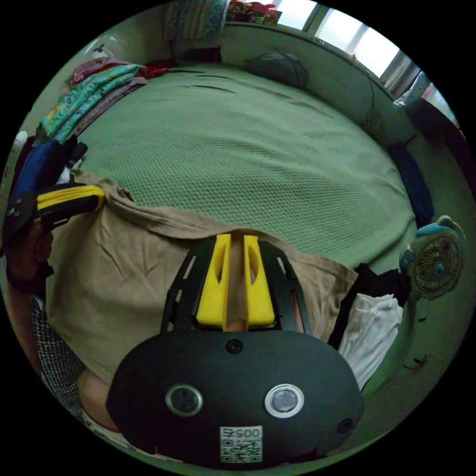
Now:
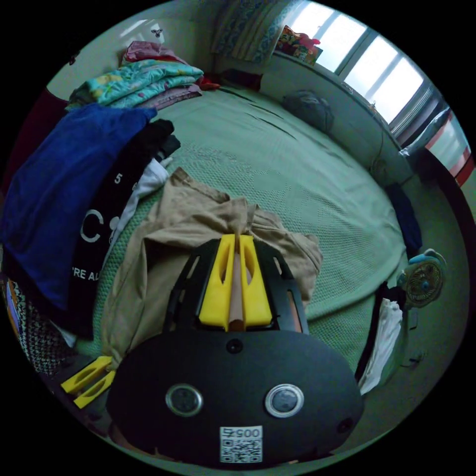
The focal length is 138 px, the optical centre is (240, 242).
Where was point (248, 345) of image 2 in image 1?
on the gripper
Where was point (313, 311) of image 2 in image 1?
[158, 297]
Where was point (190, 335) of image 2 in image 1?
on the gripper
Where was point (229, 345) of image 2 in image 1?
on the gripper
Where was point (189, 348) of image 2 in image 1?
on the gripper
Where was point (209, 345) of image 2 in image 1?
on the gripper
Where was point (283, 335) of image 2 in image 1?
on the gripper
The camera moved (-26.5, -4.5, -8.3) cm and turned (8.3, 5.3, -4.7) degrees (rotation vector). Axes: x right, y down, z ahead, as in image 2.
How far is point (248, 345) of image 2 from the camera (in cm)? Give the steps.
Same point in image 1: it moves with the camera, so can't triangulate
Estimated depth ~ 4.5 cm
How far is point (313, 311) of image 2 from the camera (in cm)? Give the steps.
Same point in image 1: (158, 297)
Lens distortion: too large to triangulate
Estimated depth ~ 21.7 cm
